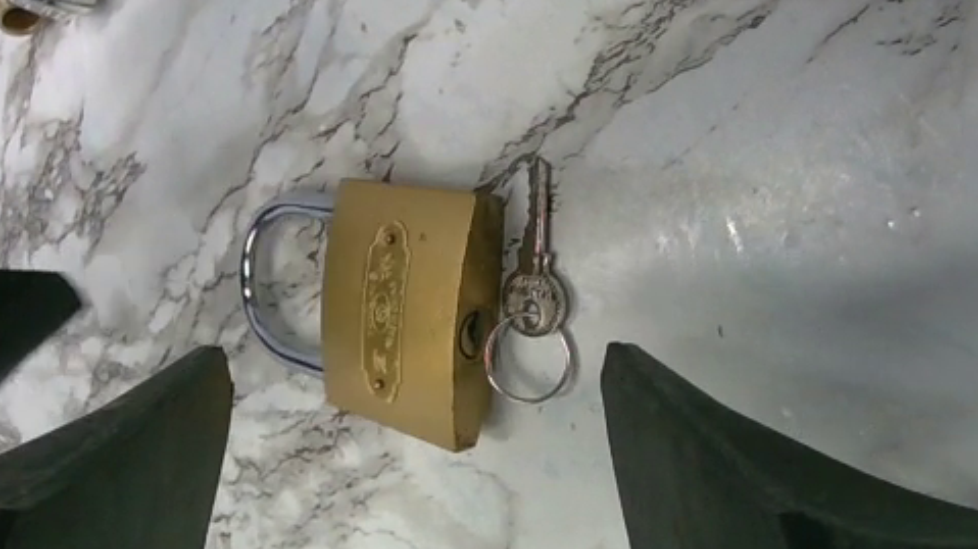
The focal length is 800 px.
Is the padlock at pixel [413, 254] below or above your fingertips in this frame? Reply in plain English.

The padlock at pixel [413, 254] appears above the fingertips in the frame.

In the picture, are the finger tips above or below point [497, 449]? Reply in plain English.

The finger tips appear above point [497, 449] in the picture.

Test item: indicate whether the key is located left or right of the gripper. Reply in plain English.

Hmm, right.

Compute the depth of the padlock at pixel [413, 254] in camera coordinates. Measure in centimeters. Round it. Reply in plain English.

Depth: 21 centimeters.

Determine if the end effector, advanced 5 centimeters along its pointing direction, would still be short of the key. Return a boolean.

False

